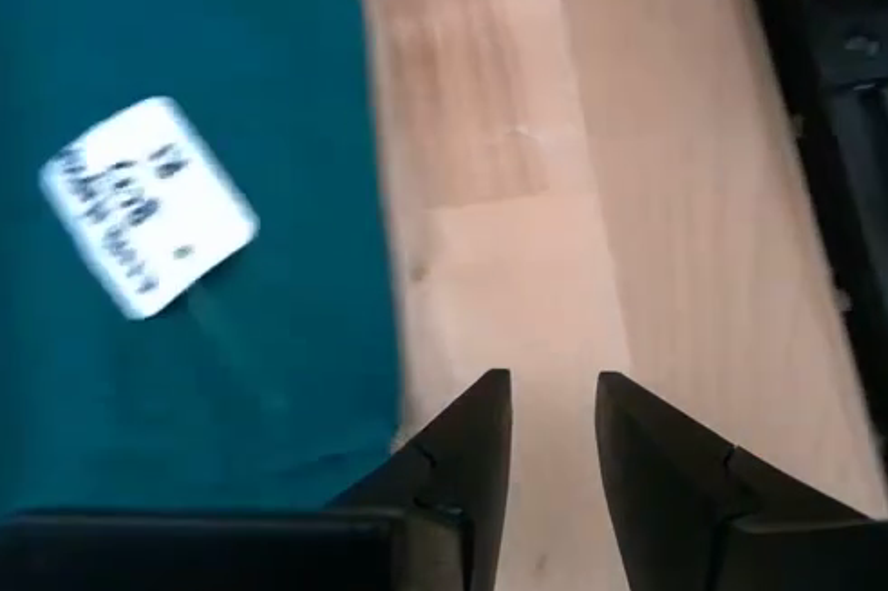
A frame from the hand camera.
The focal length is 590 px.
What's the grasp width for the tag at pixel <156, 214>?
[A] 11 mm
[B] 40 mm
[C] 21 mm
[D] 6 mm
B
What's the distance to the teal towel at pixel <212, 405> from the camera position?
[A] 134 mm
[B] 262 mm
A
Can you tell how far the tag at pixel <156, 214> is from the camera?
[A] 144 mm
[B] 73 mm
A
